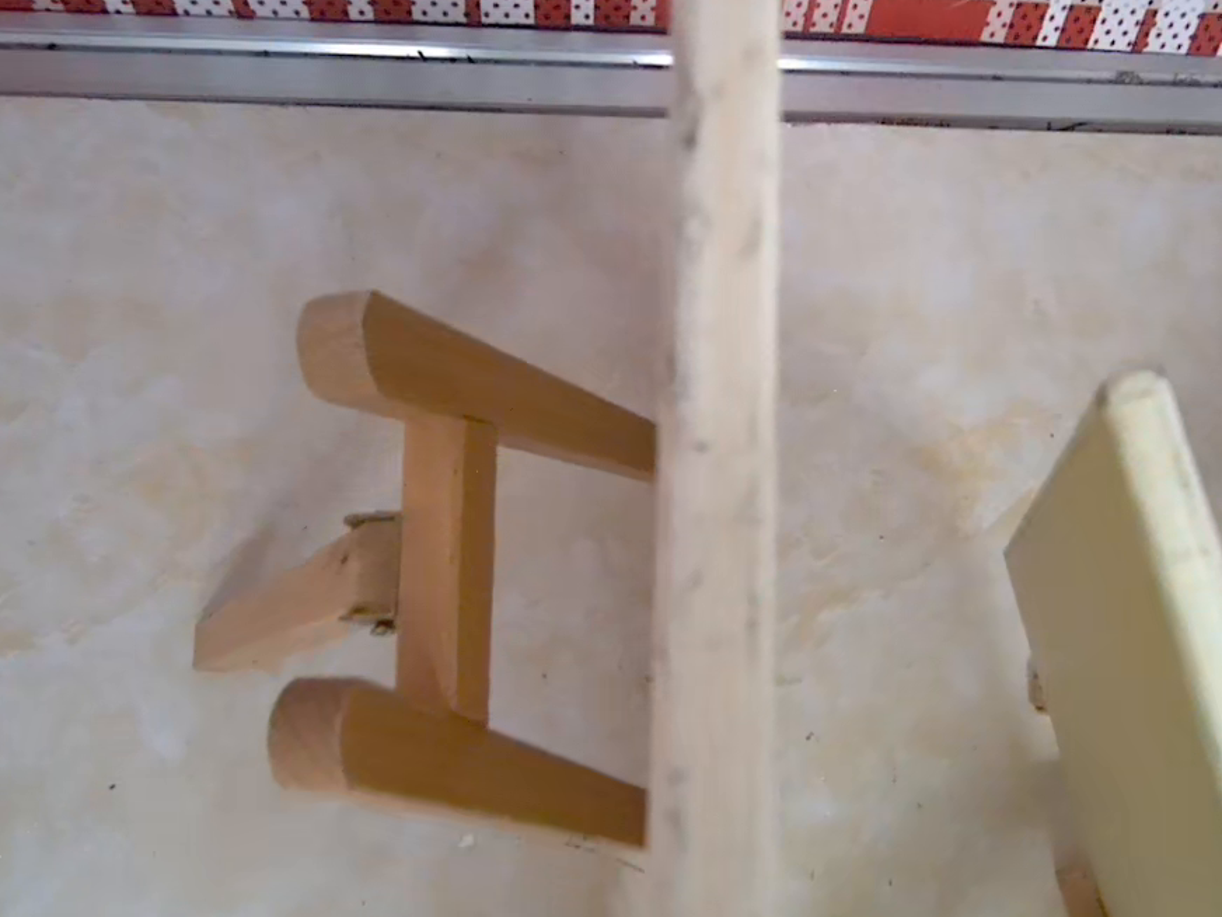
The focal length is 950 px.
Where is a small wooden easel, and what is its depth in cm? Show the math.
Location: (397, 742)
Endpoints: (408, 804), (485, 343)
Span in the image = sqrt((485 - 408)**2 + (804 - 343)**2) = 467 px
True span ~ 8.9 cm
Depth = focal length * true span / span in the image = 950 * 8.9 / 467 = 18.1 cm
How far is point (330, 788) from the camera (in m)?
0.16
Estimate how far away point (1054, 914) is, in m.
0.43
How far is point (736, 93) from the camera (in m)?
0.06
